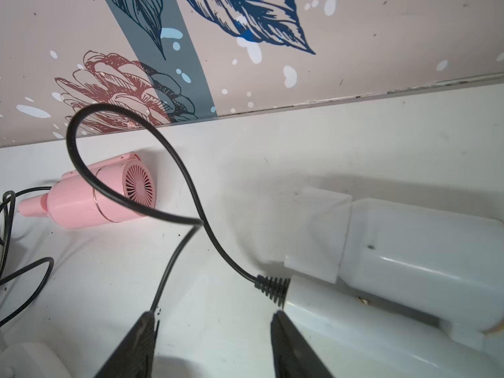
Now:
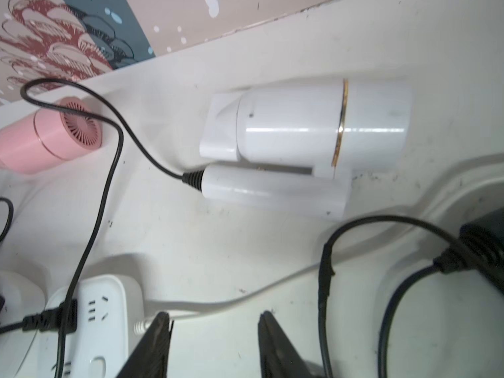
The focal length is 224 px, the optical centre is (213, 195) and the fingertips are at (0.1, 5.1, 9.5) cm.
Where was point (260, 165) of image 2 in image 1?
[362, 293]
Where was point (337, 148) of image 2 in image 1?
out of view
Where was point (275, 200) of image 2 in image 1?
[394, 356]
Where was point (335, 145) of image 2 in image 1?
out of view
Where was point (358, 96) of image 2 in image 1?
out of view
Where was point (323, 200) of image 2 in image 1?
out of view
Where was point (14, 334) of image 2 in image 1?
out of view
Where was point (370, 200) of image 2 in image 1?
out of view
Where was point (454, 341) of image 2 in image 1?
out of view
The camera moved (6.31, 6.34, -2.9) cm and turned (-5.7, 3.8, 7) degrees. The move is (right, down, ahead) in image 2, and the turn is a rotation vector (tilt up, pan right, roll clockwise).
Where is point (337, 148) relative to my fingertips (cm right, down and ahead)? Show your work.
In image 1: out of view, so can't triangulate
Depth ≈ 16.5 cm
Right of the camera ≈ 9.2 cm
Down from the camera ≈ -3.2 cm
Offset = (right, down, depth) - fingertips = (9.2, -3.2, 16.5) - (0.1, 5.1, 9.5) = (9.1, -8.3, 7.0) cm
Between the fingers? no
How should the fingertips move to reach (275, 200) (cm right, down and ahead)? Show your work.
In image 1: (394, 356)
Lens distortion: small
Without the rotation = (394, 356) rotated by (5.7, -3.8, -7) degrees = (376, 298)
Shift in x = 376 - 275 = 101 px
Pixels from centre = 376 - 213 = 163 px
Depth = (focal length * move right - pixels from centre * move ahead) / shift = (224 * 6.31 - 163 * (-2.9)) / 101 = (1413.44 - (-472.7)) / 101 = 1886.14 / 101 = 18.7 cm
Right of the camera = (x - centre x) * depth / focal length = (275 - 213) * 18.7 / 224 = 5.2 cm
Down from the camera = (y - centre y) * depth / focal length = (200 - 195) * 18.7 / 224 = 0.4 cm
Offset = (right, down, depth) - fingertips = (5.2, 0.4, 18.7) - (0.1, 5.1, 9.5) = (5.1, -4.7, 9.2) cm
Between the fingers? no
